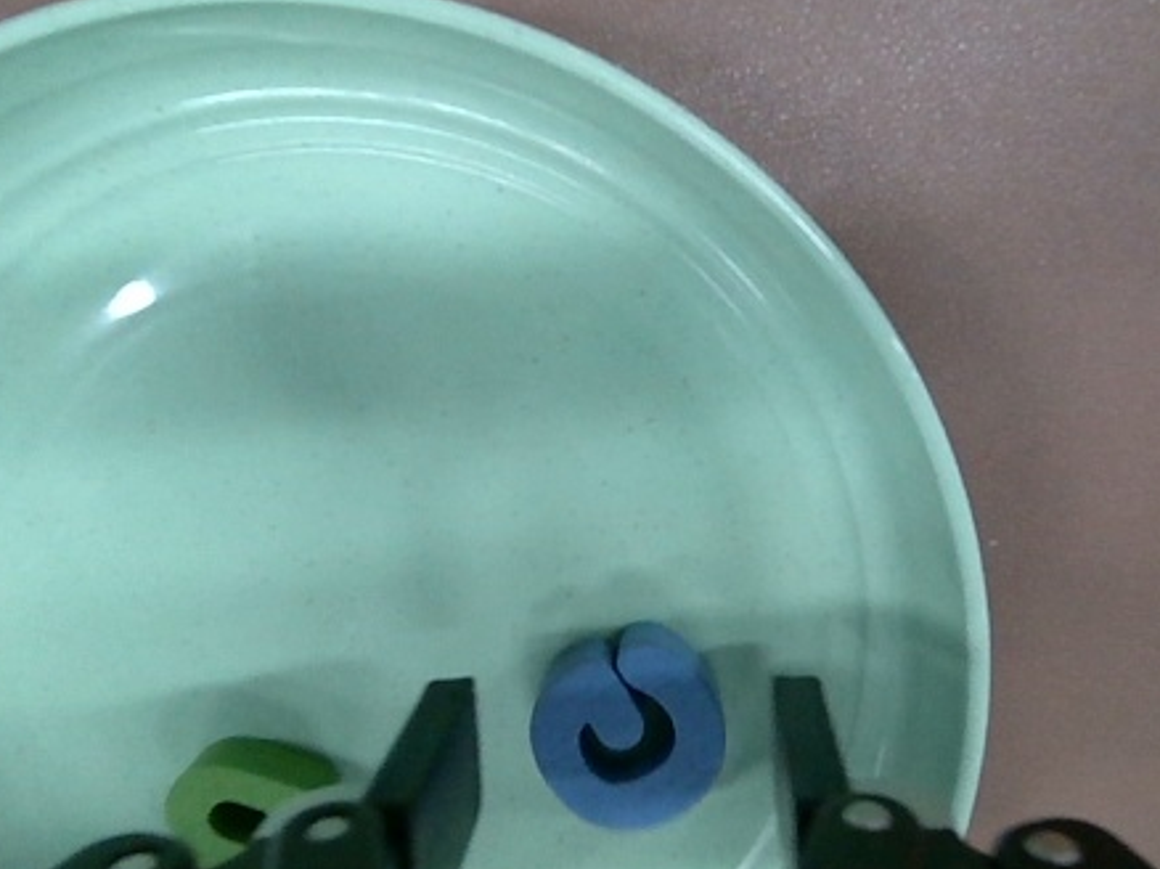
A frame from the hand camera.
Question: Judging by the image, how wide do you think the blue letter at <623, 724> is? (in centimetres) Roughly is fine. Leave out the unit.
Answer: 3

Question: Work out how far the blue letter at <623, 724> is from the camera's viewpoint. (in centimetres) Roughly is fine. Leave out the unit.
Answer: 16

